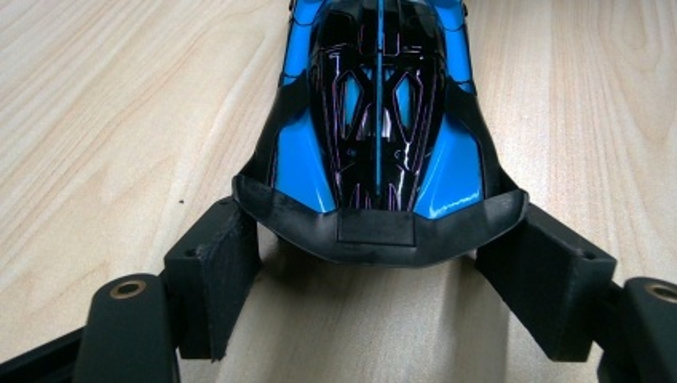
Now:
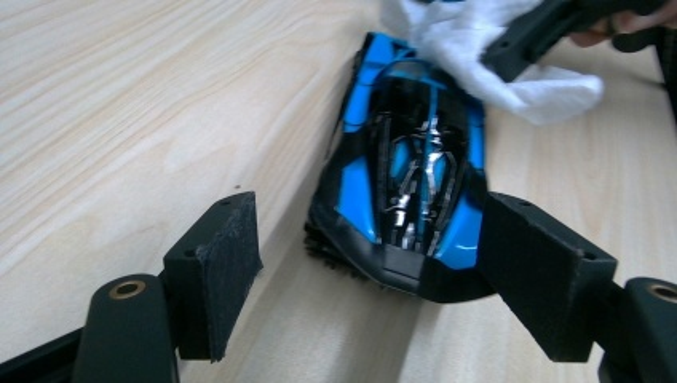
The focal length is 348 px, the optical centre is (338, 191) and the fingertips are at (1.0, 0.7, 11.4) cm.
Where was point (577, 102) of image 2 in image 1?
out of view
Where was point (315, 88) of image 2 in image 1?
[262, 60]
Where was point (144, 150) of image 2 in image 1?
[79, 186]
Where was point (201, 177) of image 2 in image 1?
[142, 201]
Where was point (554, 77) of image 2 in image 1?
out of view
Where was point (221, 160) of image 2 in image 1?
[161, 175]
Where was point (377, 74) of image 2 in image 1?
[319, 6]
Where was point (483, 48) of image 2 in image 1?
out of view
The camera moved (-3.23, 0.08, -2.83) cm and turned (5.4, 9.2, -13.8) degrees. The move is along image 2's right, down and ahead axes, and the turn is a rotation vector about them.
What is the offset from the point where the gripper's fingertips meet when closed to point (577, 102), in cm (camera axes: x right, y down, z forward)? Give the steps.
Match in image 1: out of view, so can't triangulate
Estimated depth ≈ 13.8 cm
Right of the camera = (x − centre x) × depth / focal length = (577 − 338) × 13.8 / 348 = 9.5 cm
Down from the camera = (y − centre y) × depth / focal length = (102 − 191) × 13.8 / 348 = -3.5 cm
From the fingertips = (right, down, depth) − fingertips = (9.5, -3.5, 13.8) − (1.0, 0.7, 11.4) = (8.5, -4.2, 2.4) cm
Between the fingers? no
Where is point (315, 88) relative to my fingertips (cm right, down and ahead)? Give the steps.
Match in image 1: (262, 60)
Lens distortion: small
Without the rotation = (262, 60) rotated by (-5.4, -9.2, 13.8) degrees = (236, 71)
Parallax in x = 236 − 315 = -79 px
Pixels from centre = 236 − 338 = -102 px
Depth = (focal length × move right − pixels from centre × move ahead) / parallax = (348 × (-3.23) − (-102) × (-2.83)) / (-79) = (-1124.04 − 288.66) / (-79) = -1412.7 / (-79) = 17.9 cm
Right of the camera = (x − centre x) × depth / focal length = (315 − 338) × 17.9 / 348 = -1.2 cm
Down from the camera = (y − centre y) × depth / focal length = (88 − 191) × 17.9 / 348 = -5.3 cm
From the fingertips = (right, down, depth) − fingertips = (-1.2, -5.3, 17.9) − (1.0, 0.7, 11.4) = (-2.2, -6.0, 6.5) cm
Between the fingers? no
